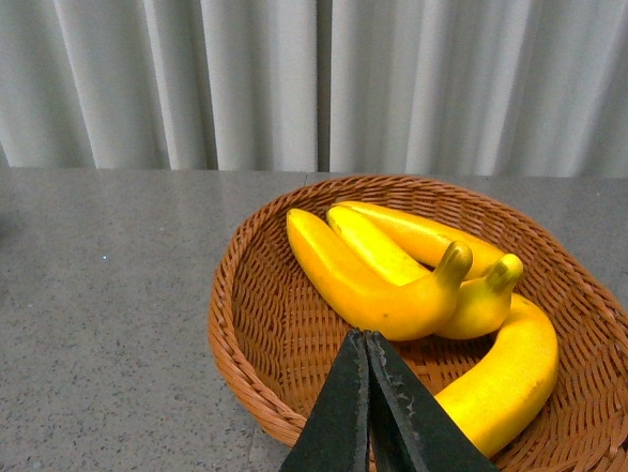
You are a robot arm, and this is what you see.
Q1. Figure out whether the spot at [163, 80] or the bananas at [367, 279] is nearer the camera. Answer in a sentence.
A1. The bananas at [367, 279] is in front.

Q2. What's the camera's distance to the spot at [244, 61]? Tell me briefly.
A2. Around 61.8 cm.

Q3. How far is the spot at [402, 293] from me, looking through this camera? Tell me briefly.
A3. Roughly 27.8 cm.

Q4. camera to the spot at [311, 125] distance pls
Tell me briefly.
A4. Close to 64.2 cm.

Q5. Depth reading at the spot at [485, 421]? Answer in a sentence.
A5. That's 20.8 cm.

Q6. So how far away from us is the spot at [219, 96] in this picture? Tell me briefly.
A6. About 62.6 cm from the camera.

